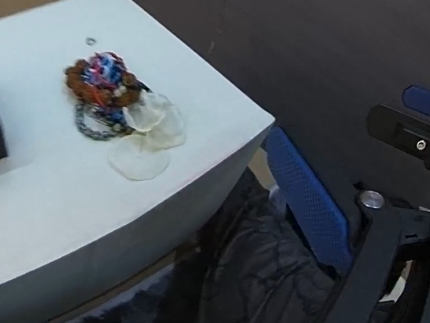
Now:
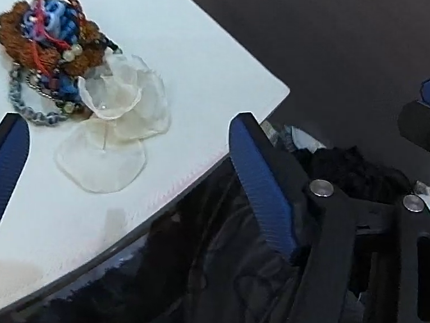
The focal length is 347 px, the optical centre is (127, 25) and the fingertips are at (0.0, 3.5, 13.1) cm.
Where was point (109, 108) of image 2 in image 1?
[143, 126]
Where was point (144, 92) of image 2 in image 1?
[167, 116]
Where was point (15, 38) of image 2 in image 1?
[79, 83]
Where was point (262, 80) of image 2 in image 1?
[252, 112]
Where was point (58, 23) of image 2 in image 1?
[109, 73]
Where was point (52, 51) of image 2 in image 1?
[106, 91]
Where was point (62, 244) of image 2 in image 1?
[112, 211]
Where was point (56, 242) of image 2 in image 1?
[109, 210]
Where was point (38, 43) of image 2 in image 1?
[96, 86]
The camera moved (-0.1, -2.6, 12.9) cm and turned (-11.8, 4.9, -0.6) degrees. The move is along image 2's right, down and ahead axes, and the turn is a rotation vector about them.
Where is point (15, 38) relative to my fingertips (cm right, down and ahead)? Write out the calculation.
Same point in image 1: (79, 83)
Lens distortion: too large to triangulate
Depth ~ 25.8 cm
Right of the camera ~ -8.6 cm
Down from the camera ~ 1.0 cm
From the fingertips = (right, down, depth) - fingertips = (-8.6, 1.0, 25.8) - (0.0, 3.5, 13.1) = (-8.6, -2.5, 12.7) cm
Between the fingers? no
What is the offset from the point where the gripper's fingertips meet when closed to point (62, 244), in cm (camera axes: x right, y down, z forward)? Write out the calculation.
Same point in image 1: (112, 211)
Lens distortion: too large to triangulate
Depth ~ 18.0 cm
Right of the camera ~ -4.0 cm
Down from the camera ~ 13.5 cm
From the fingertips = (right, down, depth) - fingertips = (-4.0, 13.5, 18.0) - (0.0, 3.5, 13.1) = (-4.0, 10.0, 4.9) cm
Between the fingers? no
